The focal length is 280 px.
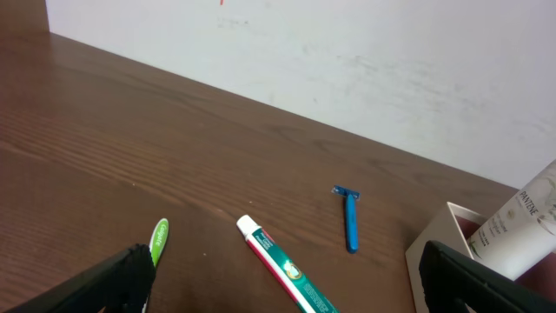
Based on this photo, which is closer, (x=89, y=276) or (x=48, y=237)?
(x=89, y=276)

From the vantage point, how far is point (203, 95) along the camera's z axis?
55.8 centimetres

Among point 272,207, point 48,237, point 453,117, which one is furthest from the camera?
point 453,117

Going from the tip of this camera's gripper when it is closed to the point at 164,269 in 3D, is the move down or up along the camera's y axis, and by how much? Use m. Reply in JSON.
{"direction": "down", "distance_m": 0.065}

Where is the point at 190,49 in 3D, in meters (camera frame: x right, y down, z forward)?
(-0.185, -0.222, 0.577)

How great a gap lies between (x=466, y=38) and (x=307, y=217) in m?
0.44

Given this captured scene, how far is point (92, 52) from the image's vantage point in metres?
0.57

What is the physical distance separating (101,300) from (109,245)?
21.4 cm

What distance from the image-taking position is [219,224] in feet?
1.01

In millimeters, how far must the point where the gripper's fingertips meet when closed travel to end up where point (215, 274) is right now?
189

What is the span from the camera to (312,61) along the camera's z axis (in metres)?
0.56

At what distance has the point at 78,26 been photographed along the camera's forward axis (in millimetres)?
584

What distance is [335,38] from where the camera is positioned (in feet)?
1.74

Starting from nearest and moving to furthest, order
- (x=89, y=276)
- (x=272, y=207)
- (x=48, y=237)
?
(x=89, y=276) < (x=48, y=237) < (x=272, y=207)

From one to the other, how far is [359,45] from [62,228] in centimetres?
52.1

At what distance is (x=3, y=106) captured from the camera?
0.36 metres

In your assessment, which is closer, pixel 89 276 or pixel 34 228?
pixel 89 276

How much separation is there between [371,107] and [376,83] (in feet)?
0.17

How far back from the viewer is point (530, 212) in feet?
0.78

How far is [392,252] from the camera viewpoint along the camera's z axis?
352mm

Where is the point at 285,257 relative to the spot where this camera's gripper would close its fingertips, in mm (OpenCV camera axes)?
(6, 63, 178)

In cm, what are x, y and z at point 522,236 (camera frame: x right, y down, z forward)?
(20.7, 6.8, 23.9)

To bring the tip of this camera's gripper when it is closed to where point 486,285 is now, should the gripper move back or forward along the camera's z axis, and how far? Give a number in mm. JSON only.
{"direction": "back", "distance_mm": 33}

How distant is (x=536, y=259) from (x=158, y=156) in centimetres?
41.2

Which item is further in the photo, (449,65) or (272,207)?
(449,65)

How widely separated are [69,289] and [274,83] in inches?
21.98

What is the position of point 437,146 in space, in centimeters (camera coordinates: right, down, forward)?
(34.1, -2.4, 61.1)
